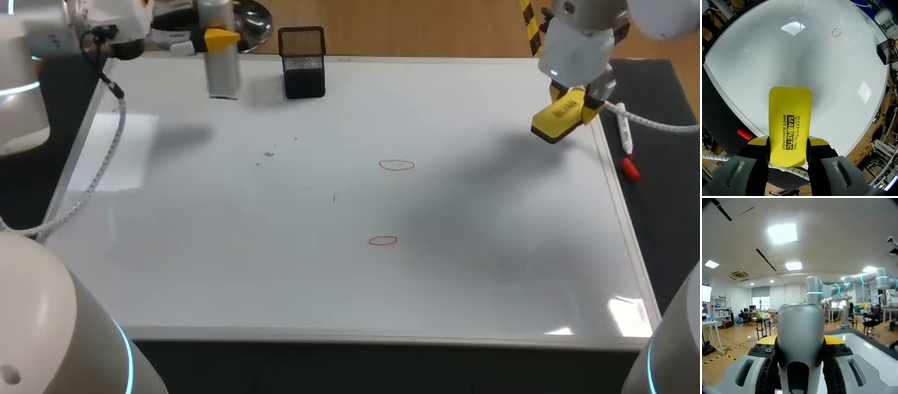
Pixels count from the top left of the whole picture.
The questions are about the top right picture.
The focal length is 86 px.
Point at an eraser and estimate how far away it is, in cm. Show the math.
Pixel: (790, 110)
Edge pixels: (768, 126), (809, 126)
Size in the image = 809 - 768 = 41 px
Real size ≈ 4.3 cm
Distance = focal length · real size / size in the image = 86 · 4.3 / 41 = 9.0 cm
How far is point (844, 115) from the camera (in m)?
0.173
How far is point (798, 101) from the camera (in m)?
0.088
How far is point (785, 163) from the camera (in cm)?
8.3
